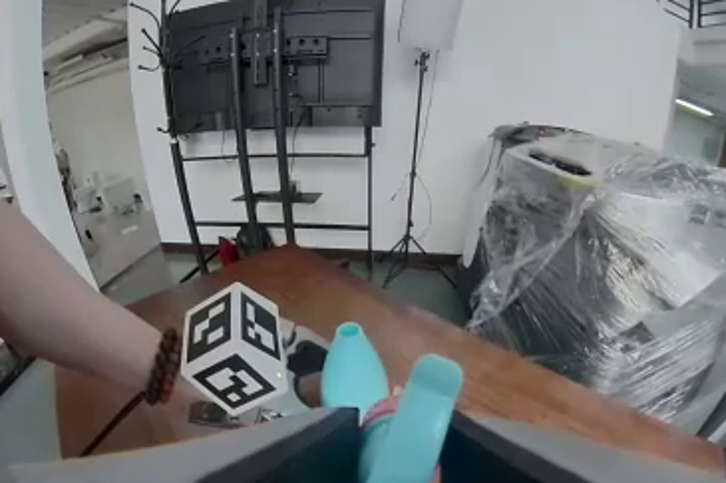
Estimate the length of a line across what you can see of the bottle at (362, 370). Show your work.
Physical span ≈ 6.3 cm
Edge pixels: (324, 361), (386, 376)
Span in pixels = √((386 - 324)² + (376 - 361)²) = 64 px
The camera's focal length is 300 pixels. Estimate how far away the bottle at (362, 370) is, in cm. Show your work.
Distance = focal length × physical span / span in pixels = 300 × 6.3 / 64 = 29.5 cm
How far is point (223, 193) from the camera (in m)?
1.639
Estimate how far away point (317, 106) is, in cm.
133.7
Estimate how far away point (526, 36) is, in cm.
134.8
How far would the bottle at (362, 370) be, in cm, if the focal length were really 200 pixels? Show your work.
Distance = focal length × physical span / span in pixels = 200 × 6.3 / 64 = 19.7 cm
